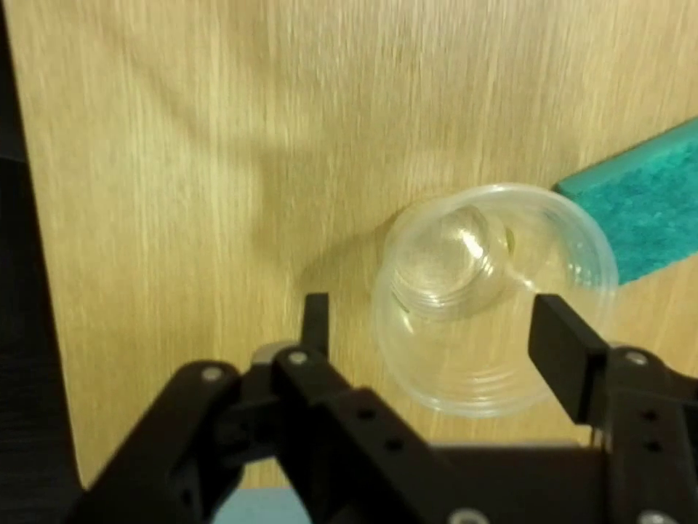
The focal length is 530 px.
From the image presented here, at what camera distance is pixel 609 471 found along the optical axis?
0.082 metres

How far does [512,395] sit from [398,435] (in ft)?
0.831

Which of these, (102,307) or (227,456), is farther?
(102,307)

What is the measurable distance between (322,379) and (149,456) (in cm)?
3.7

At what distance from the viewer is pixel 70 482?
1.132m

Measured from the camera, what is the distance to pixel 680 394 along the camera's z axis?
0.376 ft

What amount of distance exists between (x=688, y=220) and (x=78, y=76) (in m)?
0.295

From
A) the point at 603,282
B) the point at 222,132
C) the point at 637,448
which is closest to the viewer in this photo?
the point at 637,448

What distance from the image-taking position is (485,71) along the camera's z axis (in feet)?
0.814

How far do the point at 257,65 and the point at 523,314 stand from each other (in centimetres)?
19.4

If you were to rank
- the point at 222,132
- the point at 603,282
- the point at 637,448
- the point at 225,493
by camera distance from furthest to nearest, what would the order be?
1. the point at 603,282
2. the point at 222,132
3. the point at 225,493
4. the point at 637,448

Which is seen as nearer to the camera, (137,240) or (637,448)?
(637,448)

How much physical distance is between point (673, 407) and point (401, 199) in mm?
177

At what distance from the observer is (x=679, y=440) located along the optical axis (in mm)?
90

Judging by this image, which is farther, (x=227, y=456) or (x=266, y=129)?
(x=266, y=129)

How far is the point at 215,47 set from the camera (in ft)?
0.731

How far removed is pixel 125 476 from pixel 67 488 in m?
1.286

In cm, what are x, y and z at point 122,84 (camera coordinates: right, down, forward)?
(-9.5, -7.5, 22.1)

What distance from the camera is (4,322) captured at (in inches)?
38.52

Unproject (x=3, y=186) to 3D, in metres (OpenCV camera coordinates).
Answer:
(-0.592, -0.129, 0.893)

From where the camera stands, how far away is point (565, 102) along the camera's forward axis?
0.261 meters

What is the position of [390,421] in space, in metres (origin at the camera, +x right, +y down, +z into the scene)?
(0.007, 0.028, 0.093)

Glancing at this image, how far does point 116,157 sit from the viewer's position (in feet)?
0.762
